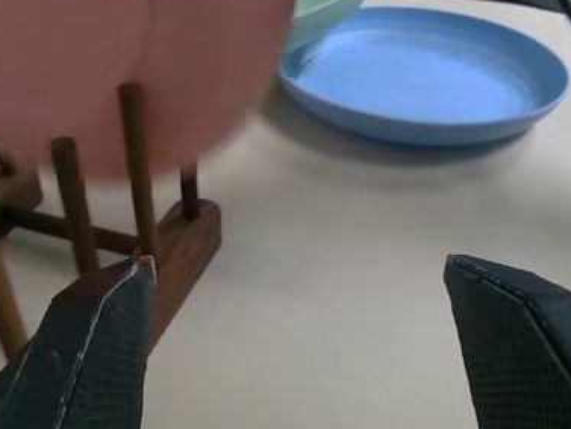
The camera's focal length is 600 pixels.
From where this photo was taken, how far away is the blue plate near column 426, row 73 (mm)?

About 446 millimetres from the camera.

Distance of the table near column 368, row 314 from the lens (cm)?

It's about 25.0 centimetres away.

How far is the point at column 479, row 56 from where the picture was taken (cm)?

Approximately 46.4 centimetres.

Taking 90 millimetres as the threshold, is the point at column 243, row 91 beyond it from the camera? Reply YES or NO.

YES

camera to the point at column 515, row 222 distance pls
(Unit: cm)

It's about 31.1 centimetres away.

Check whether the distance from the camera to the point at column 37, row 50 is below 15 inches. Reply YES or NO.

YES

